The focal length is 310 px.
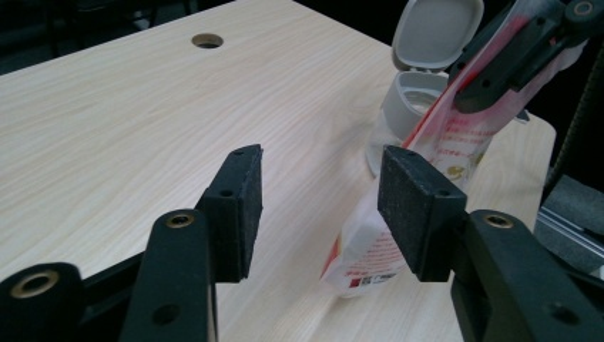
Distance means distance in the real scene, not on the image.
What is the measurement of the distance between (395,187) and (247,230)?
0.050m

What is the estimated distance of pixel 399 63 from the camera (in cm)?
32.3

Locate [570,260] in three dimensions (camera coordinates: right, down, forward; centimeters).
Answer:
(94.9, 31.3, 108.4)

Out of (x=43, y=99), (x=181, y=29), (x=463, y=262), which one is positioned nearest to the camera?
(x=463, y=262)

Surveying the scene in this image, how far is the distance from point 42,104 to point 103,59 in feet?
0.356

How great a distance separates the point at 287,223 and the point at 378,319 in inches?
4.56

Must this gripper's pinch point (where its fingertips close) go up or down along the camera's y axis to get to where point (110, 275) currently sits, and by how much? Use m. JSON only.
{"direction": "down", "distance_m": 0.027}

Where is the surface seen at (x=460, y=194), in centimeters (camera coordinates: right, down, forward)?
(4.1, 0.6, 7.9)

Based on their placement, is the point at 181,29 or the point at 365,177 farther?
the point at 181,29

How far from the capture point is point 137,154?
325mm

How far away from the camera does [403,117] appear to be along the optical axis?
0.292m

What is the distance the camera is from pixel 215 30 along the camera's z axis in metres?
0.515

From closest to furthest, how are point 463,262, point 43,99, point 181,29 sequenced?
point 463,262, point 43,99, point 181,29

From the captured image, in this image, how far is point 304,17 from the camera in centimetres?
59.7

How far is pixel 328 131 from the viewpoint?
0.395m

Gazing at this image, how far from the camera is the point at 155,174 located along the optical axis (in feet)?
1.026

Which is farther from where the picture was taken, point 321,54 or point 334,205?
point 321,54

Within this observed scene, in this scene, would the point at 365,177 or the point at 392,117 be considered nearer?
the point at 392,117

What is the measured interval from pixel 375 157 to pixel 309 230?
116 millimetres

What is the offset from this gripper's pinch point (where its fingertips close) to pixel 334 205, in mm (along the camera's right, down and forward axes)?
(29, 41, 215)

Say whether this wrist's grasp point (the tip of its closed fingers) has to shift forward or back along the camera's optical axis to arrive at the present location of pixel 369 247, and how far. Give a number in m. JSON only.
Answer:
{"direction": "forward", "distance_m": 0.080}

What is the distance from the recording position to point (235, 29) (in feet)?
1.731

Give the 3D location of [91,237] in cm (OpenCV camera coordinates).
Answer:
(-17.9, 5.6, 26.2)

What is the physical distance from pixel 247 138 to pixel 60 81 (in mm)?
246

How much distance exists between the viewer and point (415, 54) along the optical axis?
0.318 metres

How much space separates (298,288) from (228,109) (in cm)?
24.0

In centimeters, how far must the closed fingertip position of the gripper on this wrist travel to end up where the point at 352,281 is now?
13.7
